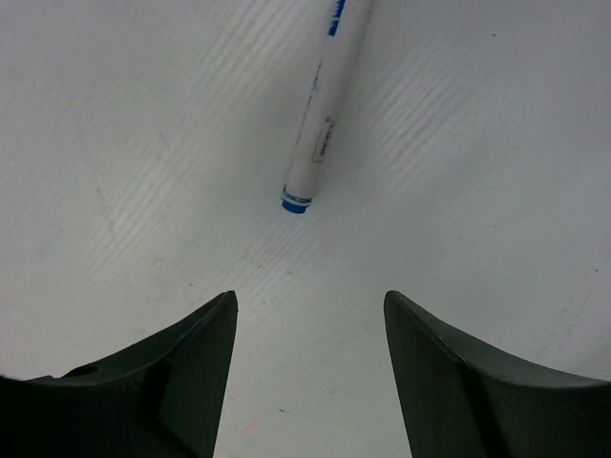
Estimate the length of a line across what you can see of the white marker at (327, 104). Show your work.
Actual size ≈ 1.5 cm
Edges: (308, 99), (340, 108)
Size in the image = sqrt((340 - 308)^2 + (108 - 99)^2) = 33 px
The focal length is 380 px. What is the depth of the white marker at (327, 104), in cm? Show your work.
Distance from the camera = focal length * actual size / size in the image = 380 * 1.5 / 33 = 17.3 cm
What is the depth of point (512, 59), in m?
0.167
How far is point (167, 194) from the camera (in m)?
0.197
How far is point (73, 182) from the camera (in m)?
0.195
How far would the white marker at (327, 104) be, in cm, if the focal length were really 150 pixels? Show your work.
Distance from the camera = focal length * actual size / size in the image = 150 * 1.5 / 33 = 6.8 cm
